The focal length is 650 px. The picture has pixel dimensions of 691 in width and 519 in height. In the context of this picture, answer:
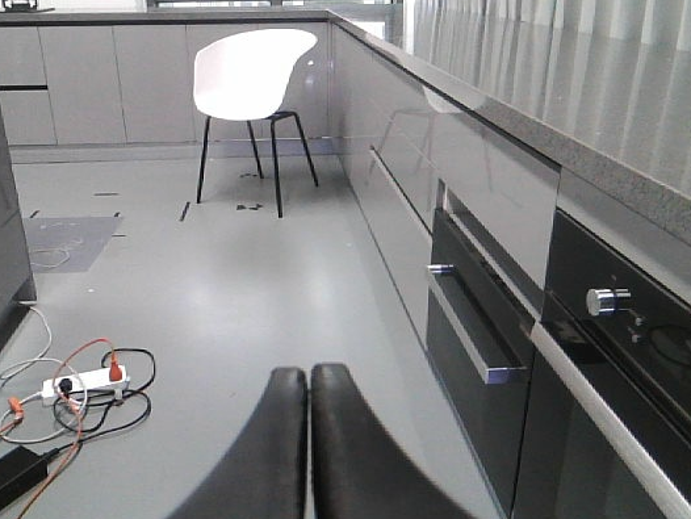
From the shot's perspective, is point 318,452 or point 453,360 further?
point 453,360

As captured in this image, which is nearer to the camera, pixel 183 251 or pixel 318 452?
pixel 318 452

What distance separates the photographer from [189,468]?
1.442m

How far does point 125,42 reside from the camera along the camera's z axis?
3.561m

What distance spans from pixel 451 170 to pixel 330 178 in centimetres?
212.6

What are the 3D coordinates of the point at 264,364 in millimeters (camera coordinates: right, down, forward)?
(-230, 299, 1840)

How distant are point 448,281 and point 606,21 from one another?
0.811m

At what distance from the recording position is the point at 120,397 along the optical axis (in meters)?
1.671

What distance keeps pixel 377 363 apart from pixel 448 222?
56.5 centimetres

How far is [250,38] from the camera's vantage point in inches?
119.36

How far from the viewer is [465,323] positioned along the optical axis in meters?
1.297

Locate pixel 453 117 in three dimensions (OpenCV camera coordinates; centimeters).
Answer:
(21.8, -28.6, 132.1)

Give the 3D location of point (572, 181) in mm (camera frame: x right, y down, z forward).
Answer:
(281, -97, 828)

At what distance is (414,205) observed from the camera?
70.89 inches

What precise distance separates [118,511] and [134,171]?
2608 mm

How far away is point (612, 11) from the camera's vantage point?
1646mm

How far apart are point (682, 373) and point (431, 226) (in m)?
1.011

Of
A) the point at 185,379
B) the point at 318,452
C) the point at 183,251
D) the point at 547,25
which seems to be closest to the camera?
the point at 318,452

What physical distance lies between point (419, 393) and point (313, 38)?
6.142ft

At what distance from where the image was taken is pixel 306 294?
7.375 ft

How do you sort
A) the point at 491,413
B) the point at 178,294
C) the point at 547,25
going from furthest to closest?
the point at 178,294
the point at 547,25
the point at 491,413

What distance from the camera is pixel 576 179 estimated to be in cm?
82.0
